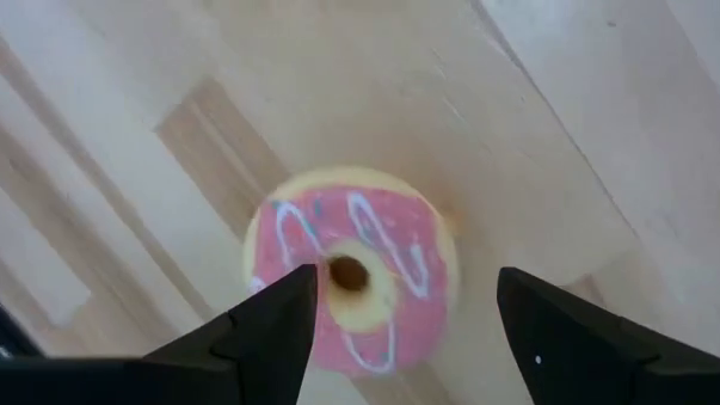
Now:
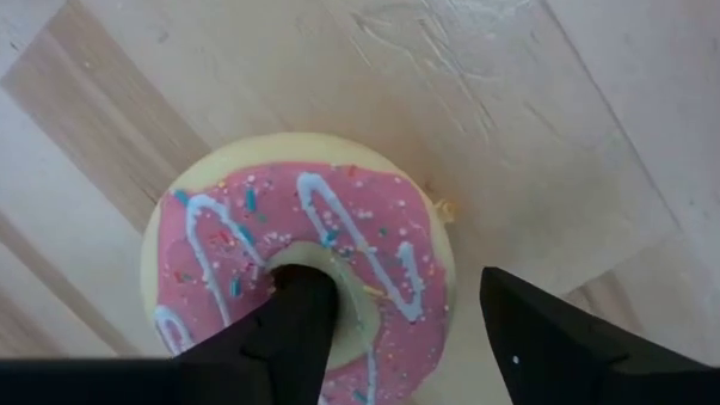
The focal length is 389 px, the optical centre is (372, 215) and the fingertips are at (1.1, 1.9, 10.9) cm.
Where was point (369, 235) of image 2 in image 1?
[393, 237]
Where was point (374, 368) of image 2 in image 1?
[393, 333]
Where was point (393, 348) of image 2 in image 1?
[407, 317]
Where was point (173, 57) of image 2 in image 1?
[273, 113]
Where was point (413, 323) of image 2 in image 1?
[421, 299]
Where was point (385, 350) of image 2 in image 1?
[401, 319]
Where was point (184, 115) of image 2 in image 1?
[272, 148]
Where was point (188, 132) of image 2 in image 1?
[273, 159]
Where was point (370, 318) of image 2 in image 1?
[391, 294]
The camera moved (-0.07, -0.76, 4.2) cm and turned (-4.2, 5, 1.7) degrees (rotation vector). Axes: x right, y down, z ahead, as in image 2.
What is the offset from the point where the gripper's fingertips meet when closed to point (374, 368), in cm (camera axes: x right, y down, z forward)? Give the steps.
Match in image 1: (393, 333)
Lens distortion: small
Without the rotation = (393, 333) rotated by (4.2, -5, -1.7) degrees = (362, 302)
Shift in y = 302 - 368 = -66 px
Pixels from centre = 302 - 215 = 87 px
Depth = (focal length * move down - pixels from centre * move ahead) / shift = (389 * (-0.76) - 87 * 4.2) / (-66) = (-295.64 - 365.4) / (-66) = -661.04 / (-66) = 10.0 cm
Right of the camera = (x - centre x) * depth / focal length = (374 - 372) * 10.0 / 389 = 0.1 cm
Down from the camera = (y - centre y) * depth / focal length = (368 - 215) * 10.0 / 389 = 3.9 cm
From the fingertips = (right, down, depth) - fingertips = (0.1, 3.9, 10.0) - (1.1, 1.9, 10.9) = (-1.0, 2.0, -0.9) cm
Between the fingers? maybe
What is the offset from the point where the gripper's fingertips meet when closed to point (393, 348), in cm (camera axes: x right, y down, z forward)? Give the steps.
Match in image 1: (407, 317)
Lens distortion: small
Without the rotation = (407, 317) rotated by (4.2, -5, -1.7) degrees = (375, 286)
Shift in y = 286 - 348 = -62 px
Pixels from centre = 286 - 215 = 71 px
Depth = (focal length * move down - pixels from centre * move ahead) / shift = (389 * (-0.76) - 71 * 4.2) / (-62) = (-295.64 - 298.2) / (-62) = -593.84 / (-62) = 9.6 cm
Right of the camera = (x - centre x) * depth / focal length = (393 - 372) * 9.6 / 389 = 0.5 cm
Down from the camera = (y - centre y) * depth / focal length = (348 - 215) * 9.6 / 389 = 3.3 cm
From the fingertips = (right, down, depth) - fingertips = (0.5, 3.3, 9.6) - (1.1, 1.9, 10.9) = (-0.6, 1.4, -1.3) cm
Between the fingers? yes
